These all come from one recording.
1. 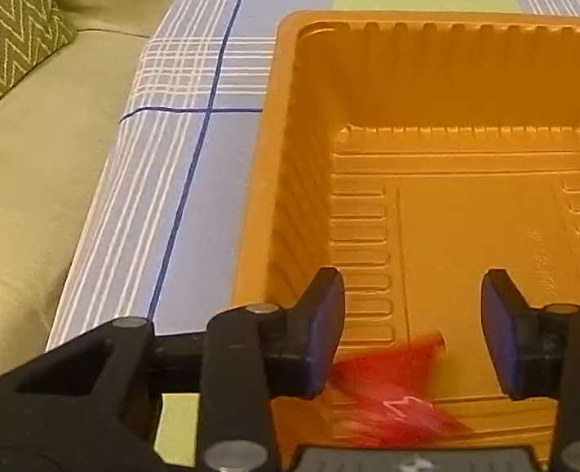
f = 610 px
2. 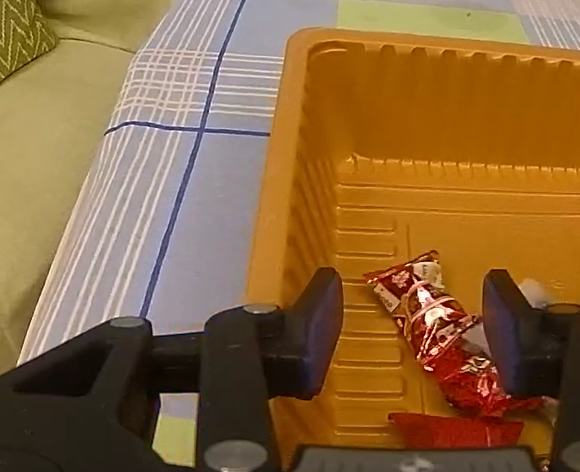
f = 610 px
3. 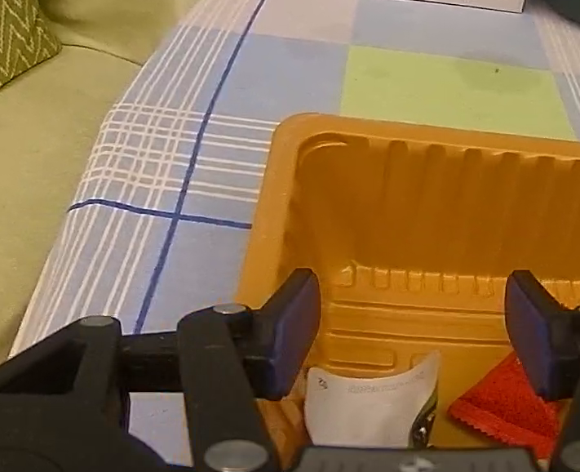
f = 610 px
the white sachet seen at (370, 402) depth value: 20.3 centimeters
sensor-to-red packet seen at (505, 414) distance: 21.6 centimeters
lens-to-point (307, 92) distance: 37.3 centimeters
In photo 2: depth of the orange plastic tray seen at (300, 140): 25.1 centimeters
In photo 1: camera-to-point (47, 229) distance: 78.4 centimeters
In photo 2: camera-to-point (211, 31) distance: 42.3 centimeters
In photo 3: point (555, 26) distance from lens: 44.5 centimeters
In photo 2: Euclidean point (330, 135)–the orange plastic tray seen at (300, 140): 6.7 centimeters
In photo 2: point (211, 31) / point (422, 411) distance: 30.7 centimeters
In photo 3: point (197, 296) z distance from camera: 27.3 centimeters
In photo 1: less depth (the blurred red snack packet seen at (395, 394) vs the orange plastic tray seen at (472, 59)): The blurred red snack packet
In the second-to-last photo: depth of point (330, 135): 31.5 centimeters
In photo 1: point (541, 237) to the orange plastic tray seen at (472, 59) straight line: 10.8 centimeters
